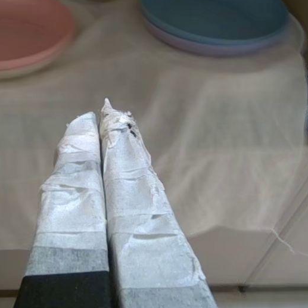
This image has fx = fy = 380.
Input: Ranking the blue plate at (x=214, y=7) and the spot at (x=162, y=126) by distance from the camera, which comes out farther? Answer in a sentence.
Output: It would be the blue plate at (x=214, y=7).
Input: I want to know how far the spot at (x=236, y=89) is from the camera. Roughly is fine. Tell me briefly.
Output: Estimated at 46 centimetres.
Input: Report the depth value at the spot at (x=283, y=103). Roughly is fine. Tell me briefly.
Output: 48 centimetres from the camera.
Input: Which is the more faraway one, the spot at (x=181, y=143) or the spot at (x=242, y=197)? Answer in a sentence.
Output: The spot at (x=242, y=197) is deeper.
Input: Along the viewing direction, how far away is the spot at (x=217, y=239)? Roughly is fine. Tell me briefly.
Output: Looks like 63 centimetres.
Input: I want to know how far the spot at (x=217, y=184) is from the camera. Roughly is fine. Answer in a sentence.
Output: It's about 51 centimetres away.
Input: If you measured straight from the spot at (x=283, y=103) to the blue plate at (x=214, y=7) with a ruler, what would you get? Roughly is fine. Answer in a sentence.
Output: It's about 18 centimetres.
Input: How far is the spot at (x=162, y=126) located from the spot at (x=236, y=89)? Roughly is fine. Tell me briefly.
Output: About 9 centimetres, straight-line.
